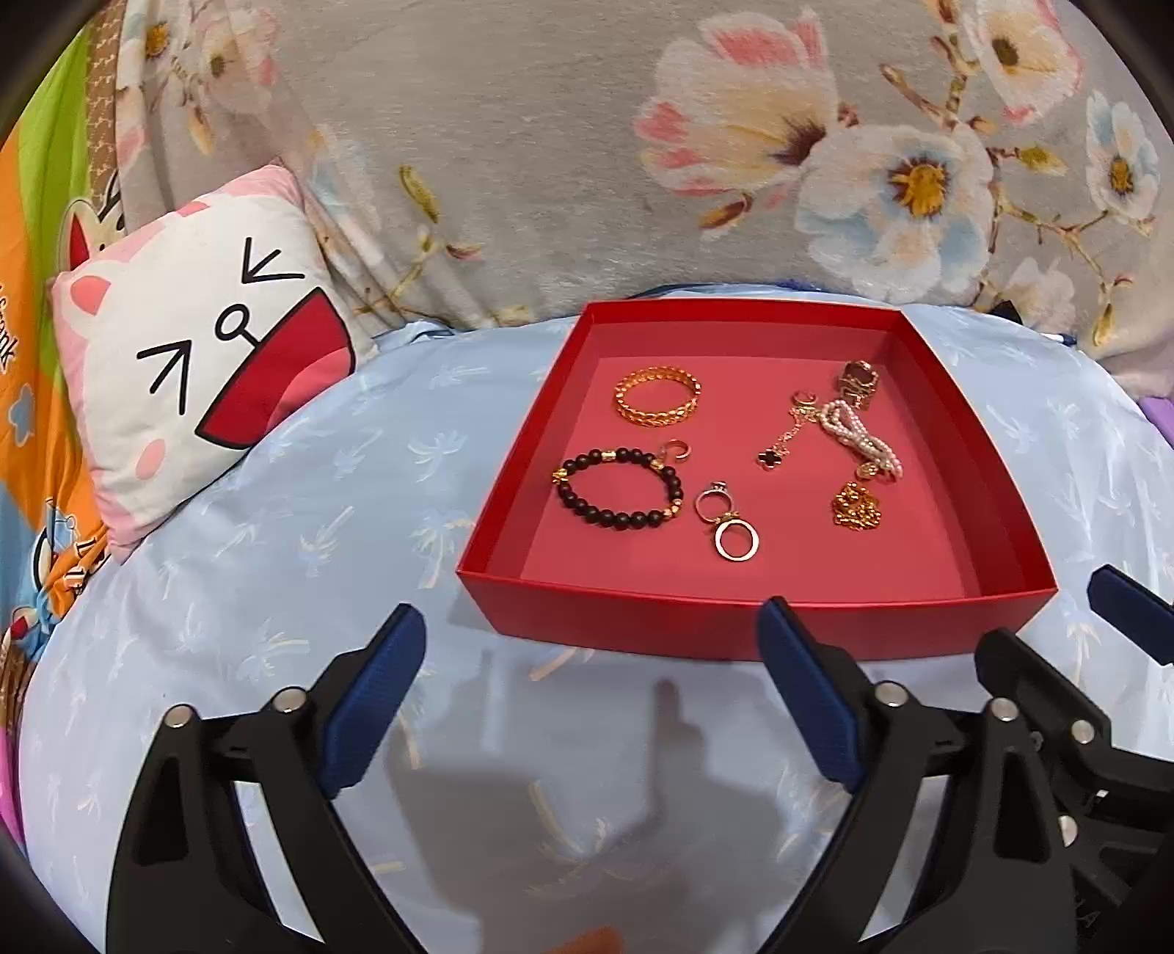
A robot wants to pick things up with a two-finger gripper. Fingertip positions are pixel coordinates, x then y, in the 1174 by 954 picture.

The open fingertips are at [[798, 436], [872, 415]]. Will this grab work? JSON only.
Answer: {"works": true}

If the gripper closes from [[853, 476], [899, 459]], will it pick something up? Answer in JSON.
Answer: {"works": true}

